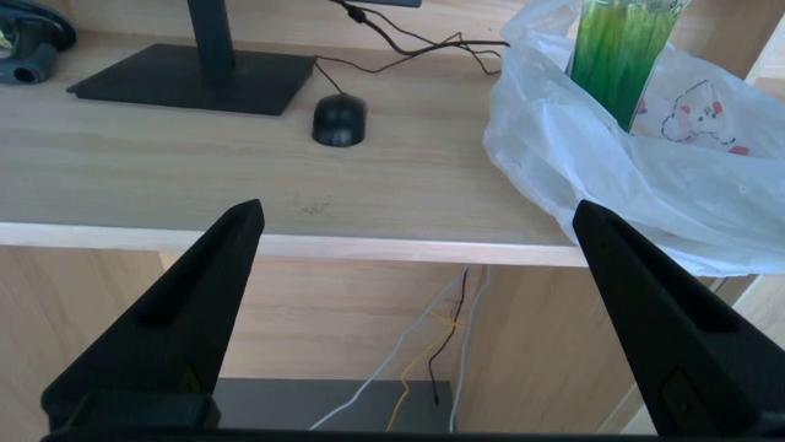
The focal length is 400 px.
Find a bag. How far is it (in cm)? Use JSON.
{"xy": [664, 146], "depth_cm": 22.8}
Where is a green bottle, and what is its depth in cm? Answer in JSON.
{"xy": [623, 49], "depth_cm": 27.5}
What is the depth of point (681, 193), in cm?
22.3
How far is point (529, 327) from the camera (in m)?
0.66
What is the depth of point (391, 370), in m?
1.12
